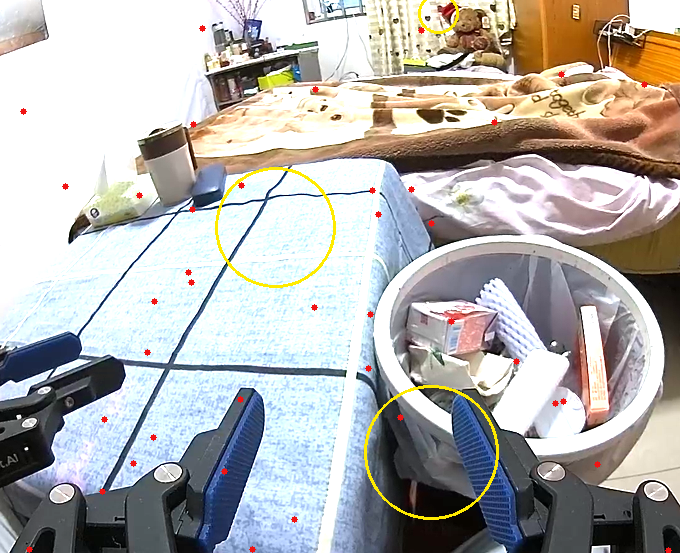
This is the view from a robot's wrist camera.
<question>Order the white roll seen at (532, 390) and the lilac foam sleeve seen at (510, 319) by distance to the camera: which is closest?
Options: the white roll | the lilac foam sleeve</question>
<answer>the white roll</answer>
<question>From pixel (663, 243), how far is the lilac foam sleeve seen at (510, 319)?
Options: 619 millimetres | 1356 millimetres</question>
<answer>619 millimetres</answer>
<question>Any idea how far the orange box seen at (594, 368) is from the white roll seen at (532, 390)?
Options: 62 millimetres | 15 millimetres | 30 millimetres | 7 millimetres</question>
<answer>62 millimetres</answer>
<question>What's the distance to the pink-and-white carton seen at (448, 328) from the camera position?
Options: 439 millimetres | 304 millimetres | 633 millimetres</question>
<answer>304 millimetres</answer>
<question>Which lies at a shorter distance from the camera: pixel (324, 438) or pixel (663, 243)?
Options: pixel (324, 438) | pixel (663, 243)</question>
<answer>pixel (324, 438)</answer>
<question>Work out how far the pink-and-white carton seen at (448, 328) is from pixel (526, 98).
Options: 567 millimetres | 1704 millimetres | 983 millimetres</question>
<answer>983 millimetres</answer>
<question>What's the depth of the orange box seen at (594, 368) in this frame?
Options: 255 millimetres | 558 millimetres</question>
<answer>255 millimetres</answer>
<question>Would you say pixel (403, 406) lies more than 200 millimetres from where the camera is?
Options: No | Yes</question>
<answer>Yes</answer>
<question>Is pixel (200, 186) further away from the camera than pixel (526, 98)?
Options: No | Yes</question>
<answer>No</answer>
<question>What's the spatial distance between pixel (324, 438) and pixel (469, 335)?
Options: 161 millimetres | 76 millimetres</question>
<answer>161 millimetres</answer>
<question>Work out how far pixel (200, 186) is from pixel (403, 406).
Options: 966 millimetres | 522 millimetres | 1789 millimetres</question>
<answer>522 millimetres</answer>
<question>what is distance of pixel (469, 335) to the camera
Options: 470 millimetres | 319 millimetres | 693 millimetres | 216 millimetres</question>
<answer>319 millimetres</answer>
